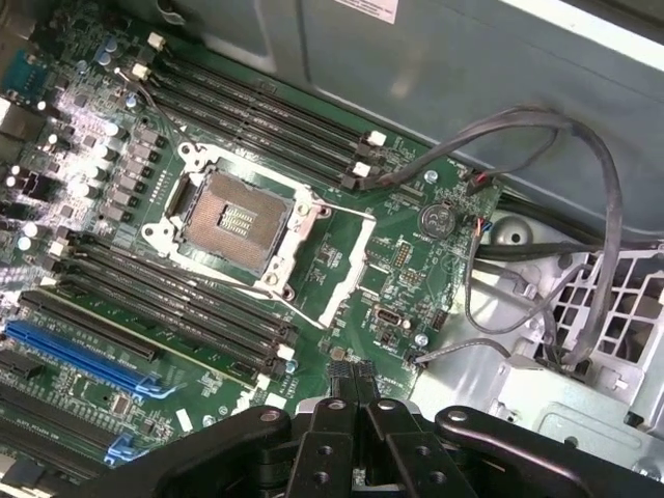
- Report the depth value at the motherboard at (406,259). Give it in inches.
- 10.0 in
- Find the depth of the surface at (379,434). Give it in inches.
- 3.8 in
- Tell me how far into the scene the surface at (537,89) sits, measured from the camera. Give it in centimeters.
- 15.4 cm
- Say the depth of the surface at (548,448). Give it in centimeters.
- 8.7 cm
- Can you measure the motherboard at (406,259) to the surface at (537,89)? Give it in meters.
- 0.124 m
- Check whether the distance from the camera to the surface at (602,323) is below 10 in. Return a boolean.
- true
